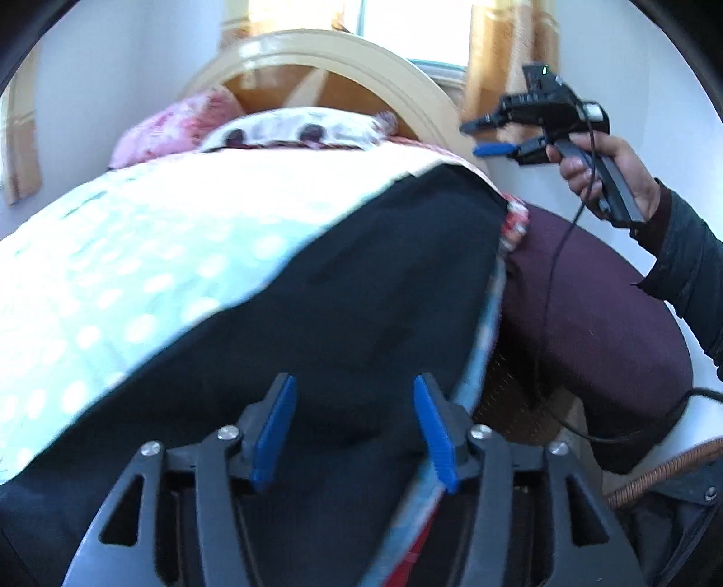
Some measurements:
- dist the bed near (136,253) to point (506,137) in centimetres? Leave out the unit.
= 95.0
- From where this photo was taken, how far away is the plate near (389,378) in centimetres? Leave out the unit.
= Plate not visible.
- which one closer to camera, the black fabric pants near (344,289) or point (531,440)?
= black fabric pants near (344,289)
